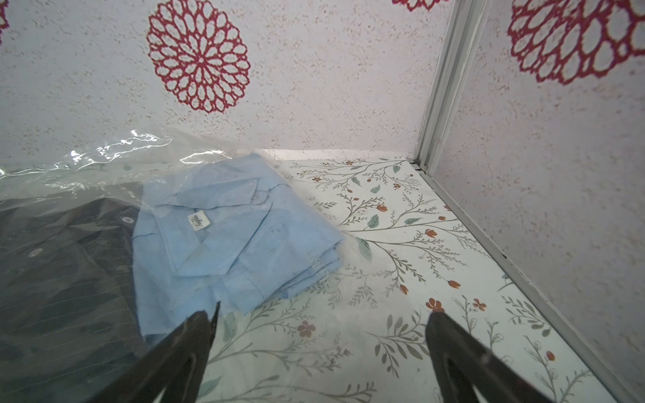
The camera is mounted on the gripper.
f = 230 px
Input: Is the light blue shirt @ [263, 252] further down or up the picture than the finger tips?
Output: up
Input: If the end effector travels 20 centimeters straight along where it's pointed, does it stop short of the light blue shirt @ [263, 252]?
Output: no
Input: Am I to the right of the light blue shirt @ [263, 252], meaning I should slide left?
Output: yes
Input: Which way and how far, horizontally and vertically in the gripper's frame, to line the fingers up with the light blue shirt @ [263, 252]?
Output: left by 6.3 centimeters, down by 7.1 centimeters
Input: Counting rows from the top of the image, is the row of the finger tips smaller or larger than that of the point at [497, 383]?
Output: smaller
